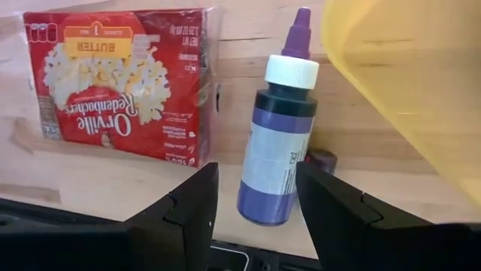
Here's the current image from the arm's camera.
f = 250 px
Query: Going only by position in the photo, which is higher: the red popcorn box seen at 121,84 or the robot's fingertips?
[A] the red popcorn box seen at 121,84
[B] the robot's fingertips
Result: A
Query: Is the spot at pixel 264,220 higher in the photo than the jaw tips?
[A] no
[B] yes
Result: A
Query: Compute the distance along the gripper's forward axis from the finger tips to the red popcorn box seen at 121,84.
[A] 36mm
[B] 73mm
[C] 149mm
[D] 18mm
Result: B
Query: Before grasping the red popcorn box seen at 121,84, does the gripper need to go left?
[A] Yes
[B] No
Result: A
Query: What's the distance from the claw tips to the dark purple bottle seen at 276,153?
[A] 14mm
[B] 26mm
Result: B
